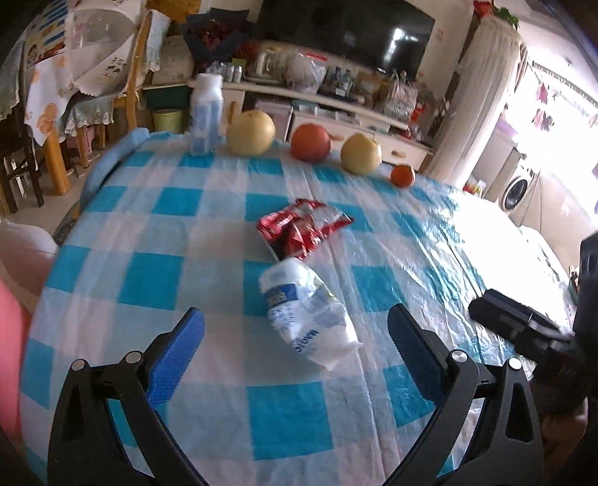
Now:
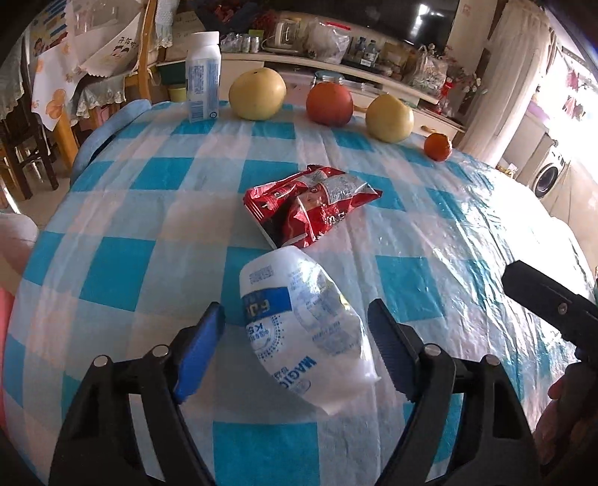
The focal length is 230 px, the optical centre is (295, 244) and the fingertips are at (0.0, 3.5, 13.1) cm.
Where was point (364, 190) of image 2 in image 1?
[341, 218]
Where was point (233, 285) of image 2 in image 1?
[252, 287]
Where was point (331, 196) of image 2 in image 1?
[317, 223]
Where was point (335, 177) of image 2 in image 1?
[319, 208]
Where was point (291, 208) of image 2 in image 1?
[290, 232]
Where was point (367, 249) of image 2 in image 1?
[344, 261]
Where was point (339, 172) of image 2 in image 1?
[321, 204]
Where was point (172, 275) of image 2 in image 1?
[201, 282]
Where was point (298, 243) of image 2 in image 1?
[297, 256]
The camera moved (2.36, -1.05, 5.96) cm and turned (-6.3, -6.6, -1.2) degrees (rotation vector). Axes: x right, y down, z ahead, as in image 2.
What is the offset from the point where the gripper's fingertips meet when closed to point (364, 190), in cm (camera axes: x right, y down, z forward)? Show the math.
Match in image 1: (341, 218)
Lens distortion: small
Corrected for the turn = (341, 218) rotated by (6.3, 6.6, 1.2) degrees = (371, 192)
Parallax in x = 371 − 364 = 7 px, too small to triangulate
Depth ≈ 18.5 cm
Right of the camera ≈ 5.9 cm
Down from the camera ≈ -4.5 cm
Offset = (right, down, depth) − fingertips = (5.9, -4.5, 18.5) − (0.0, 3.5, 13.1) = (5.9, -8.0, 5.4) cm
If I closed now, would that point be between the fingertips? no
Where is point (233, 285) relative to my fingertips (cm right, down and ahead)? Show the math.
Match in image 1: (252, 287)
Lens distortion: small
Corrected for the turn = (252, 287) rotated by (6.3, 6.6, 1.2) degrees = (279, 260)
Parallax in x = 279 − 233 = 46 px
Pixels from centre = 279 − 295 = -16 px
Depth = (focal length × move right − pixels from centre × move ahead) / parallax = (230 × 2.36 − (-16) × 5.96) / 46 = (542.8 − (-95.36)) / 46 = 638.16 / 46 = 13.9 cm
Right of the camera ≈ -3.9 cm
Down from the camera ≈ 2.6 cm
Offset = (right, down, depth) − fingertips = (-3.9, 2.6, 13.9) − (0.0, 3.5, 13.1) = (-3.9, -0.9, 0.8) cm
If I closed now, would that point be between the fingertips? maybe
